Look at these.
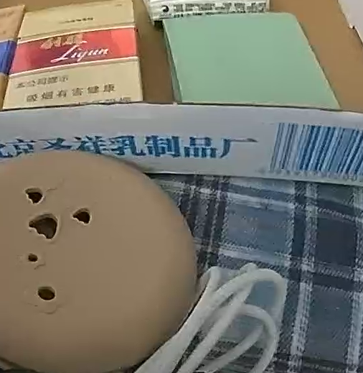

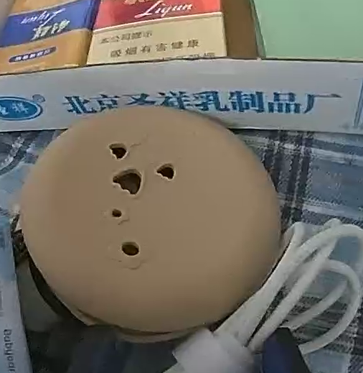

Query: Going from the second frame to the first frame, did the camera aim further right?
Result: yes
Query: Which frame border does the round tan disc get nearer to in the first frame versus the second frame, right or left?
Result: left
